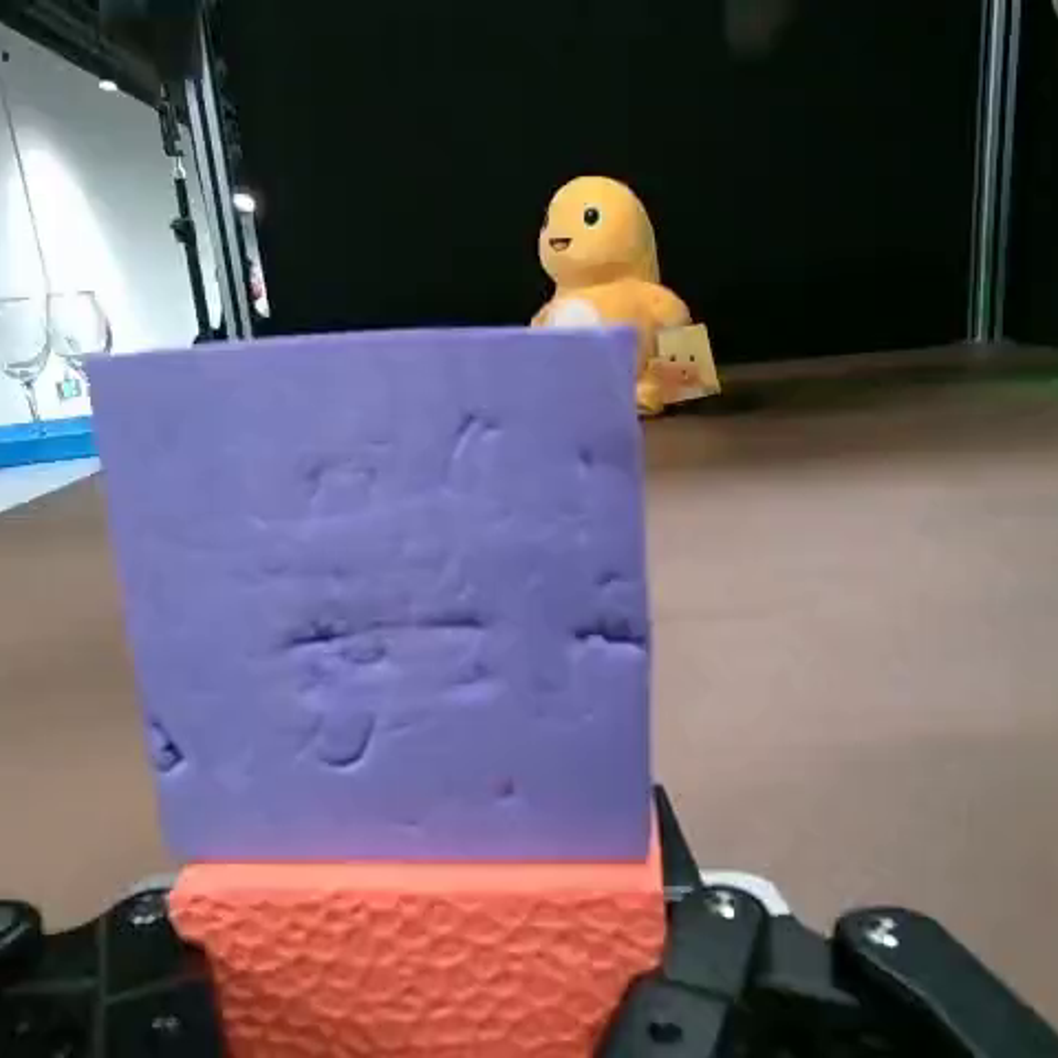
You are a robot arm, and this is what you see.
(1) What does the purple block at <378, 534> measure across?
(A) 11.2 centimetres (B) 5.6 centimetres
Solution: (B)
